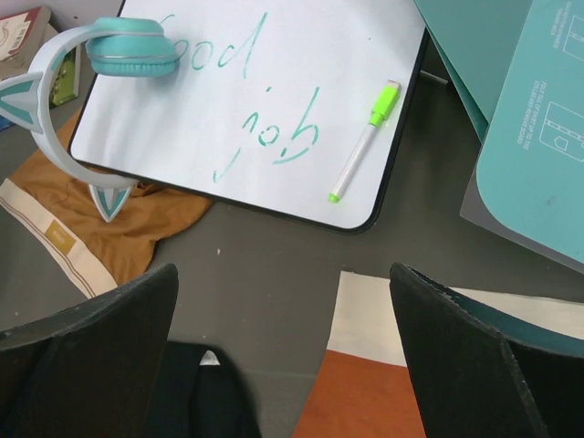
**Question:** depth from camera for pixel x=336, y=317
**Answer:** about 32.8 centimeters

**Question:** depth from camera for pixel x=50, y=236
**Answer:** about 46.3 centimeters

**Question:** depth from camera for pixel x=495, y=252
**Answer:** about 31.1 centimeters

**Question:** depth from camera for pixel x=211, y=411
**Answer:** about 32.4 centimeters

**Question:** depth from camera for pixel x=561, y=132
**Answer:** about 24.0 centimeters

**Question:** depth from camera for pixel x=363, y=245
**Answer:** about 34.7 centimeters

